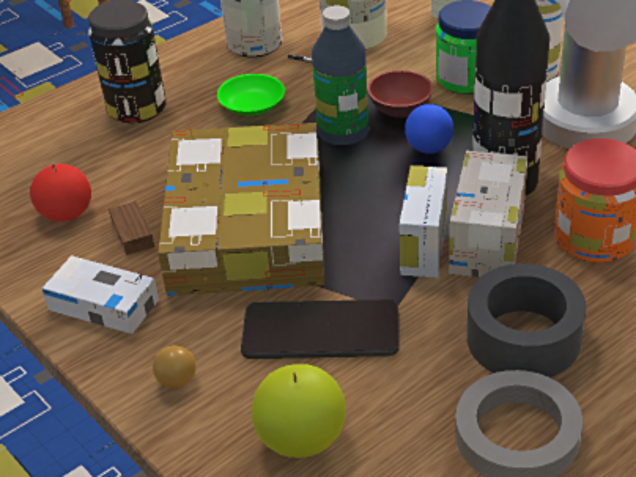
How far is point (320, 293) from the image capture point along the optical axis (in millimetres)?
1173

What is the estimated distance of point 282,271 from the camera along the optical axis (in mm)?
1166

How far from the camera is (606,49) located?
1243 mm

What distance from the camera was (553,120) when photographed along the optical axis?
1322mm

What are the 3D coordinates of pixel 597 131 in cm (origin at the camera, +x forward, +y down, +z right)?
(130.3, -12.4, 32.2)

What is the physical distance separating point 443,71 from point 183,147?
35.1 cm

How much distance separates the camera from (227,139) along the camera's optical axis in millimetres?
1285

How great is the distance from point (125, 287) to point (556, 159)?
0.515 metres

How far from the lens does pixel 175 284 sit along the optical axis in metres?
1.174

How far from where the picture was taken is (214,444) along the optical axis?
1.033m

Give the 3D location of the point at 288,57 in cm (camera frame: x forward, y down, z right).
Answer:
(150.7, -23.5, -3.7)

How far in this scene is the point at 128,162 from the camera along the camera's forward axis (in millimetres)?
1362

